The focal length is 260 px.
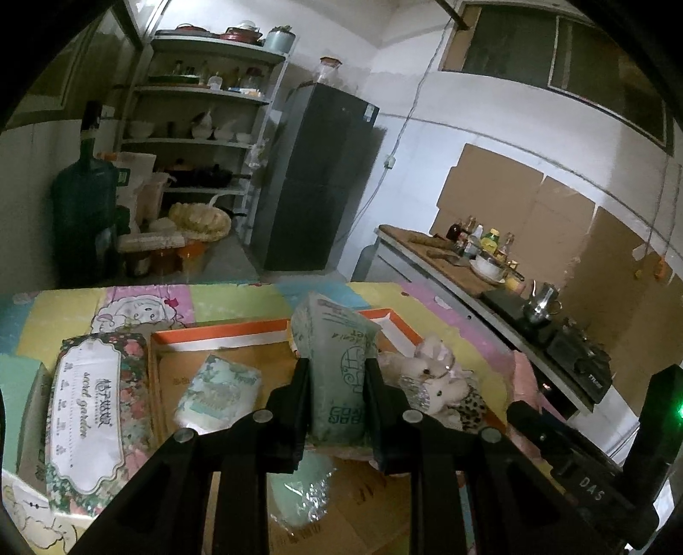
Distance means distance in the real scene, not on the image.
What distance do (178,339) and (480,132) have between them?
1789 mm

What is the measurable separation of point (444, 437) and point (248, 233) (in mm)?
2357

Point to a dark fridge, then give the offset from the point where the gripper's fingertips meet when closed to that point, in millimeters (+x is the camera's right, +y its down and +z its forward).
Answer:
[316,179], offset (-167, -896, 1636)

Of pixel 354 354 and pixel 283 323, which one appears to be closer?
pixel 354 354

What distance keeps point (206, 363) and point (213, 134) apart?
1.782m

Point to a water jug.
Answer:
(80,204)

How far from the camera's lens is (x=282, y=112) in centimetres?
168.7

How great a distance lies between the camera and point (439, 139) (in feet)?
4.789

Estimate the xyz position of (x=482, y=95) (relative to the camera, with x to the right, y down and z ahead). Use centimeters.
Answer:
(93.0, -131.3, 111.9)

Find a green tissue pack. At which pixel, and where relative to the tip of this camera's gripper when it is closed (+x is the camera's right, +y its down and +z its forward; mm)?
(337, 363), offset (-1, -7, -20)

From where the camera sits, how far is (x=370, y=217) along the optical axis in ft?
6.805

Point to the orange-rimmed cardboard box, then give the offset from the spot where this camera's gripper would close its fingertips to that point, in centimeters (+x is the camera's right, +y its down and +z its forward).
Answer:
(222, 337), offset (-11.3, 0.4, 10.6)

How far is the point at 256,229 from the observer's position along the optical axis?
6.767 feet

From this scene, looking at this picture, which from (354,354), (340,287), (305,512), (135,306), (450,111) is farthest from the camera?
(450,111)

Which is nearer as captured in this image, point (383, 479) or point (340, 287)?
point (383, 479)

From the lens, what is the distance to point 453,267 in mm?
1038

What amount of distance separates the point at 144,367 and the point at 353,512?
0.620ft

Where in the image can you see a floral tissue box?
(94, 410)

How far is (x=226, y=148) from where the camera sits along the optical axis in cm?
164.2

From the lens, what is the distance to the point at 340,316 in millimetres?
131

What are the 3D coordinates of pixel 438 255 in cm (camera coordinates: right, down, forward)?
(43.4, -18.5, 107.7)

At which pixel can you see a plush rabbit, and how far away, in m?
[431,383], 0.166 m

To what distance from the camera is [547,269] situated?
102.8cm
